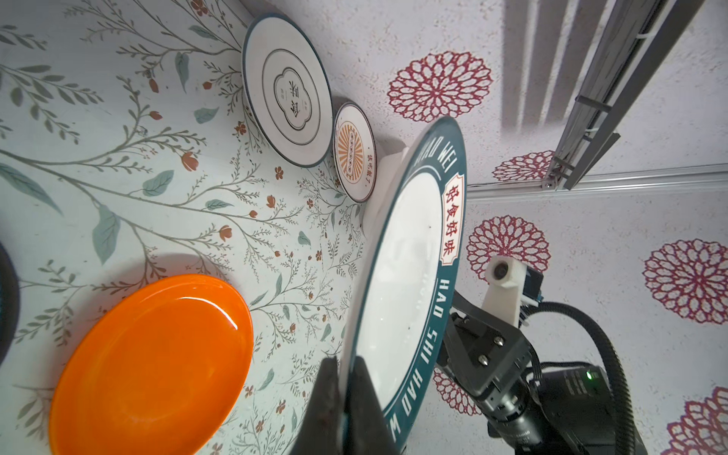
the depth at the surface at (495, 193)? Round it.
79 centimeters.
the depth at the surface at (311, 151)? Round it.
39 centimeters.
the depth at the surface at (105, 163)? Round it.
19 centimeters.
the depth at the surface at (634, 171)? Round it.
63 centimeters.
the depth at the surface at (281, 415)? Round it.
34 centimeters.
